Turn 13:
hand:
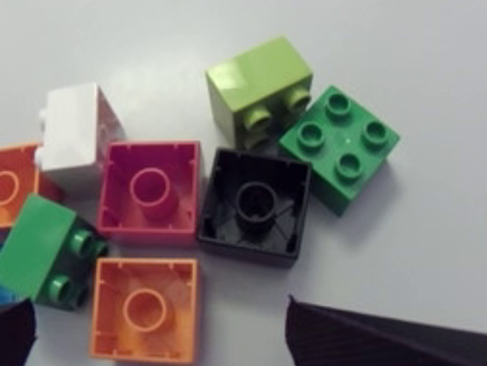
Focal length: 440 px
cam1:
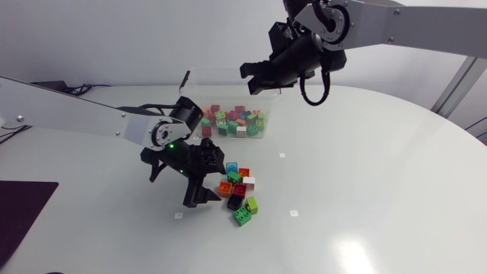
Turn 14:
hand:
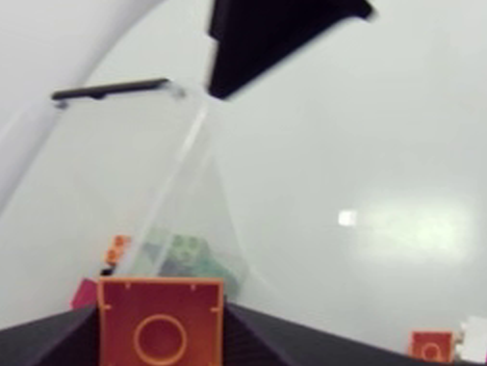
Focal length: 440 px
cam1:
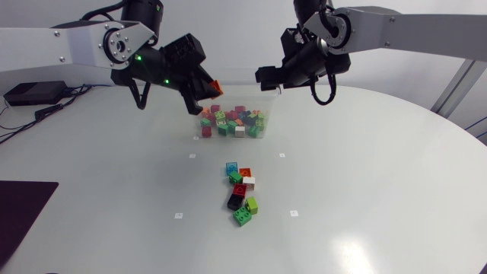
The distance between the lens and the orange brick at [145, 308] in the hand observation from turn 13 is 5 inches.
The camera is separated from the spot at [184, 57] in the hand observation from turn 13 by 7 inches.
